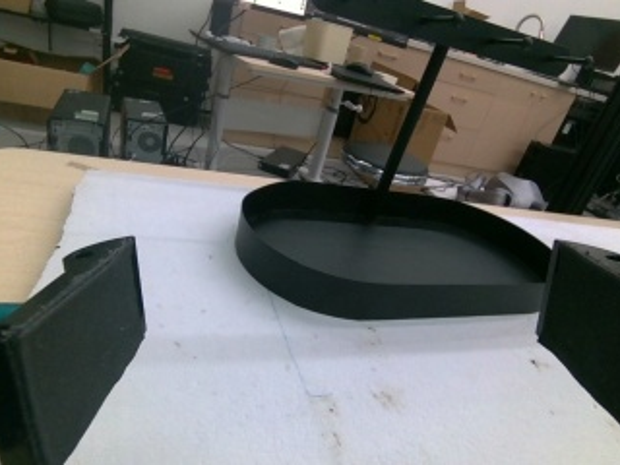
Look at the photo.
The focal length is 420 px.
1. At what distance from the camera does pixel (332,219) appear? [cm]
Roughly 41.8cm.
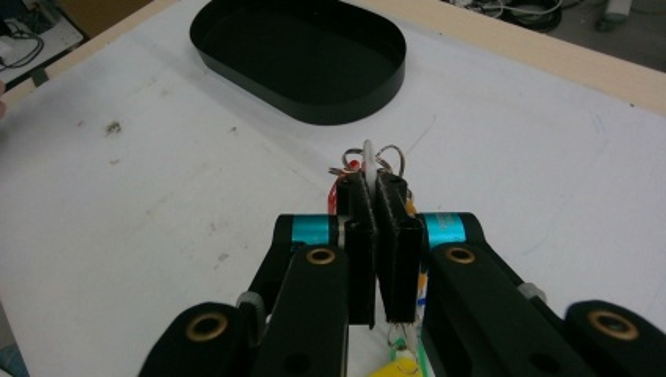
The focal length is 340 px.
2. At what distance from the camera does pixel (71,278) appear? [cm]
Roughly 30.5cm.
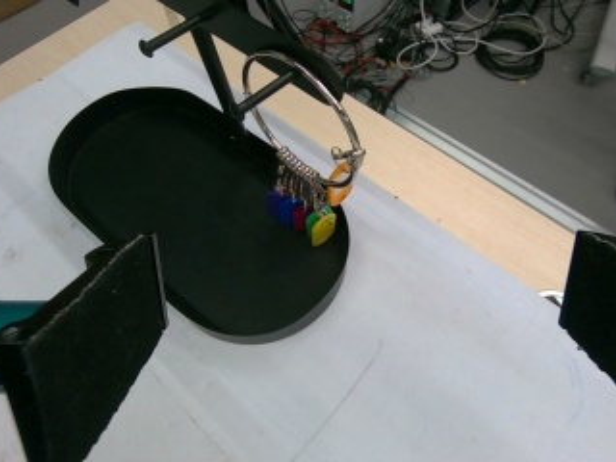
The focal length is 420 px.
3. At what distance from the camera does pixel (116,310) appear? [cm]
Roughly 7.4cm.
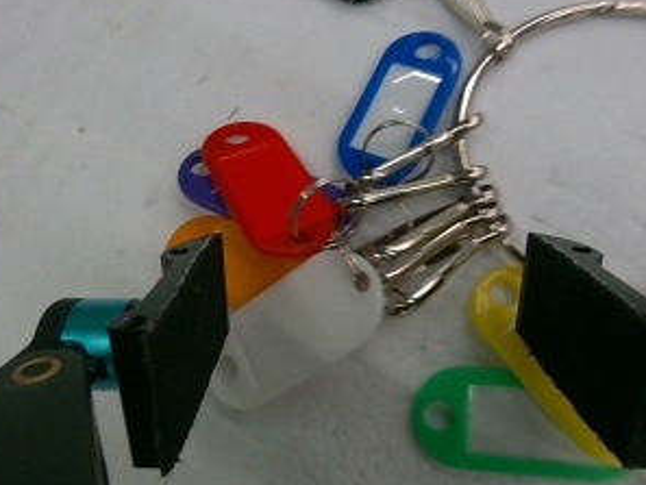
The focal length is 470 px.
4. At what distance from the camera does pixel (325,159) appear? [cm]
Roughly 12.7cm.
